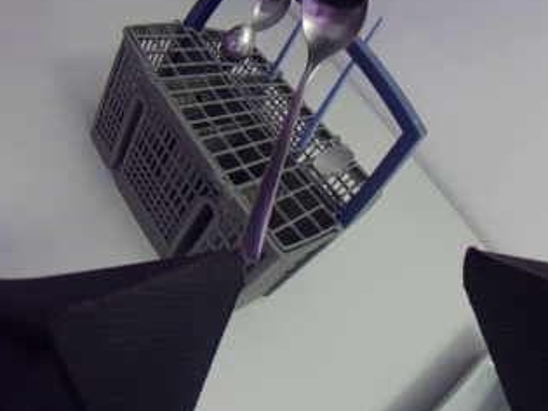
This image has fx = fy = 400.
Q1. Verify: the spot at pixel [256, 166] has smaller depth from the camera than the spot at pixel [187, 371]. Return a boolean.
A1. False

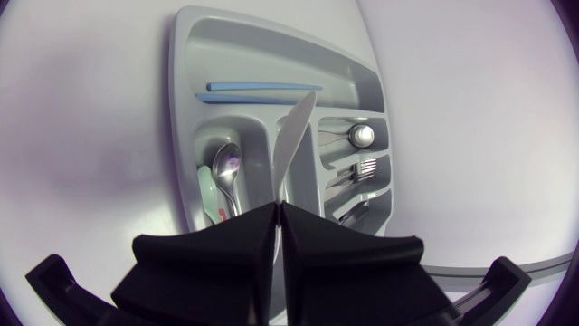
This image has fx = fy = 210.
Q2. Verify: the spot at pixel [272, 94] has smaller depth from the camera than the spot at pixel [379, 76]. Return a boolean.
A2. True

